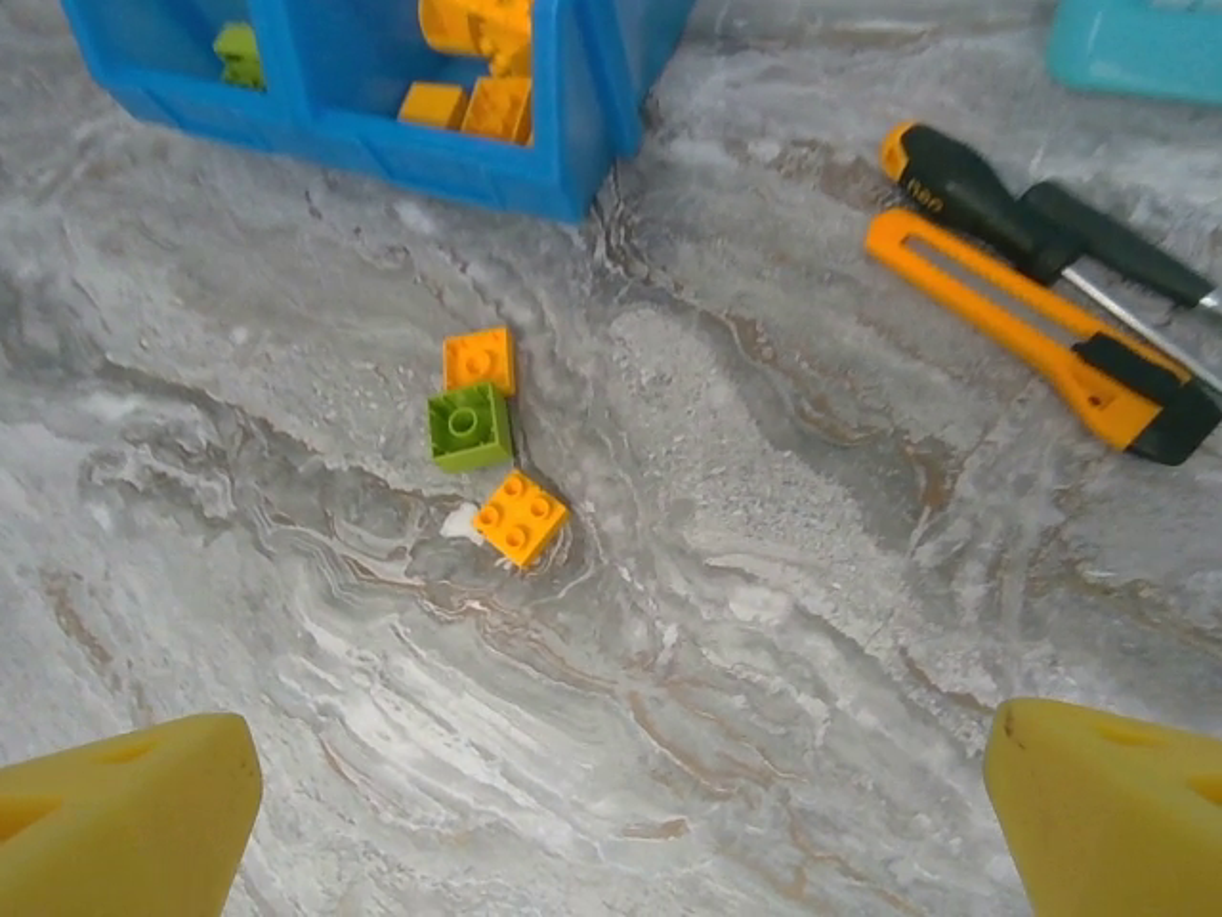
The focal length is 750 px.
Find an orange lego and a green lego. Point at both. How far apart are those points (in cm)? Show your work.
Orange lego: pixel (520, 520), depth ≈ 31.9 cm
Green lego: pixel (468, 419), depth ≈ 33.4 cm
Gap across the image ≈ 5.1 cm
Depth gap = 33.4 - 31.9 = 1.5 cm
Straight-line distance = √(gap across the image² + depth gap²) = √(5.1² + 1.5²) = 5.3 cm
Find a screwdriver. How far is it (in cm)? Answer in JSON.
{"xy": [948, 180], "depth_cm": 31.4}
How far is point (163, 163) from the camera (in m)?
0.464
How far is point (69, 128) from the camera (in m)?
0.496
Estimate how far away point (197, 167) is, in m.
0.455
